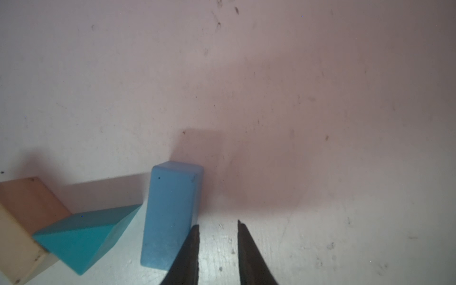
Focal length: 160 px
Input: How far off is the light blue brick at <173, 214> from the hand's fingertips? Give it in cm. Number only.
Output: 3.1
